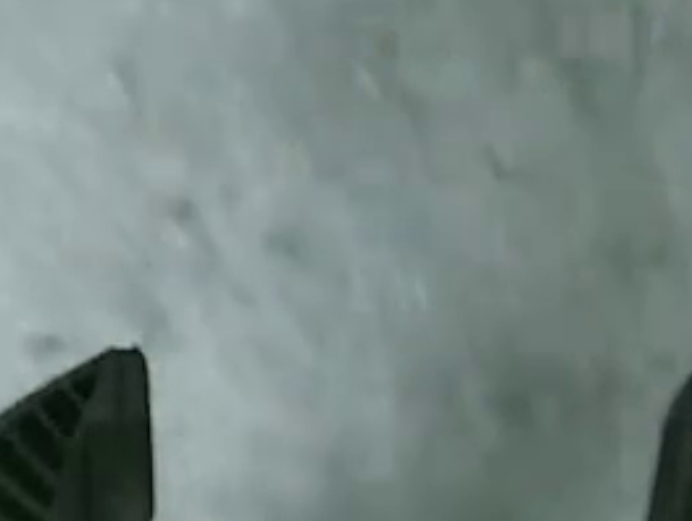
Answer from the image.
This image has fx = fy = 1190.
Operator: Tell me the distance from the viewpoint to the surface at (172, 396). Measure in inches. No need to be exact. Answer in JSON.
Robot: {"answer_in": 9}
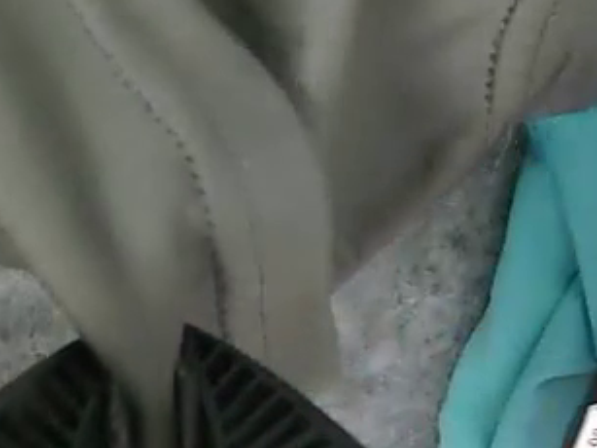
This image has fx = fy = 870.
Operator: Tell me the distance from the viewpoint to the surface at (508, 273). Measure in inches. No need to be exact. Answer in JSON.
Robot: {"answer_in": 8}
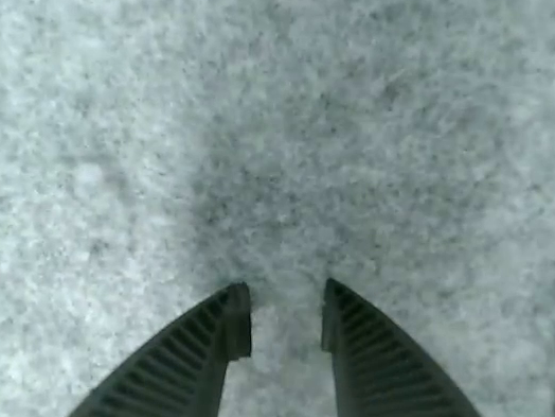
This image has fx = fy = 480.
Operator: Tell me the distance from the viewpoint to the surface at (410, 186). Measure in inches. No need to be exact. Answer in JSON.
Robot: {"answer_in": 5}
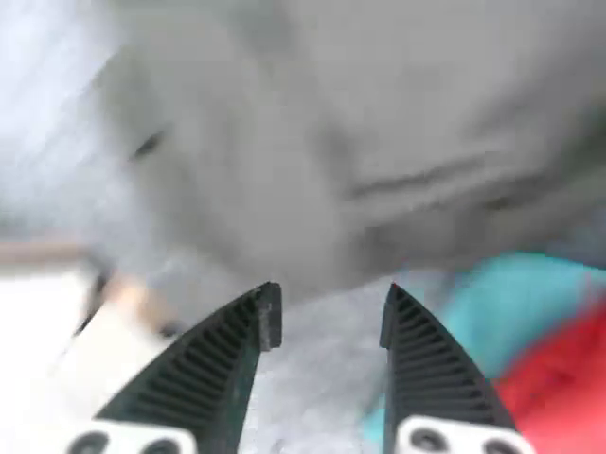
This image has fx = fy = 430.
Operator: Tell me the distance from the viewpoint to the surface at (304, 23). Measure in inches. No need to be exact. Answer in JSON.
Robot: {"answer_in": 6}
